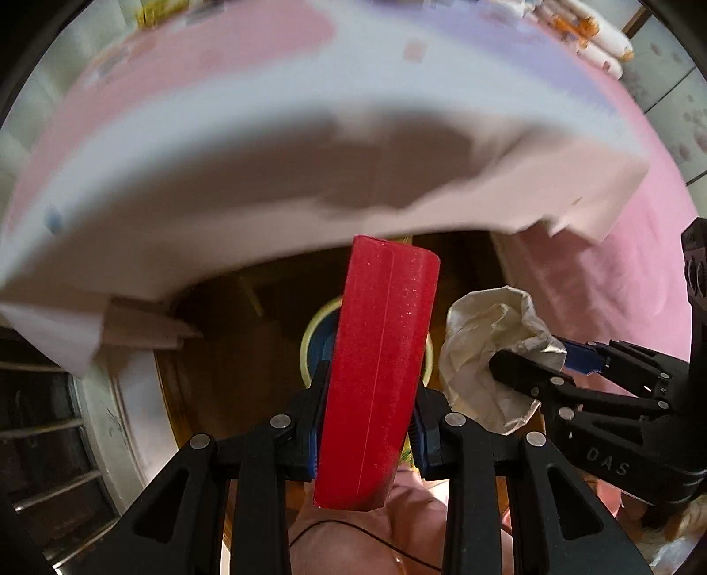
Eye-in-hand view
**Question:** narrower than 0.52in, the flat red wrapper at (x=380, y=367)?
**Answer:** no

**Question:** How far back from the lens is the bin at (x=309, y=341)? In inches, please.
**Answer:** 18.4

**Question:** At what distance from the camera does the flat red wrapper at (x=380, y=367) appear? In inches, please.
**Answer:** 2.8

